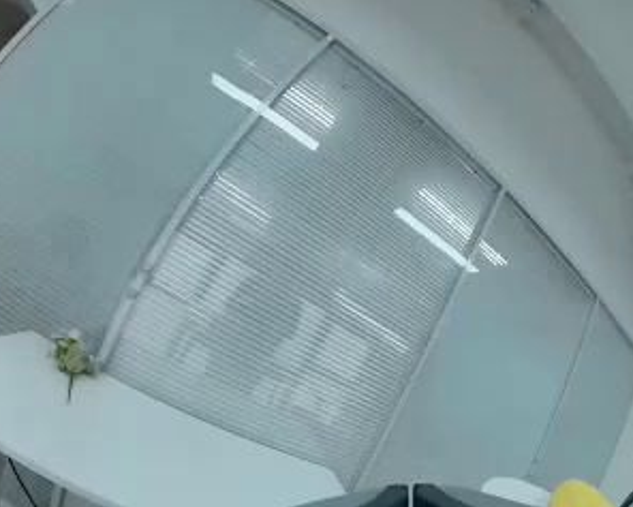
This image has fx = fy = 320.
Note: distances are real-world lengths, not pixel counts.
Between point column 306, row 197 and point column 550, row 97, what's the distance? Roughly is fine.
=> 1.8 m
Between point column 296, row 193 and point column 448, row 443, what's the distance? Roughly is fine.
=> 1.3 m
Between point column 283, row 97 and point column 486, row 118, what's the distance? Roughly is fine.
=> 1.0 m
Is point column 283, row 97 more distant from the camera than 3 m? (yes/no)
=> no
Find the distance between point column 550, row 97 and the camera. Roughly is fine.
=> 1.7 m
Distance of point column 296, row 193 from the lens? Roughly is fine.
=> 1.3 m
I need to know: is point column 631, row 390 nearer the camera than point column 306, row 197 is? (yes/no)
=> no
Tell me the distance between the camera and point column 448, row 443. Roughly is fine.
=> 1.2 m
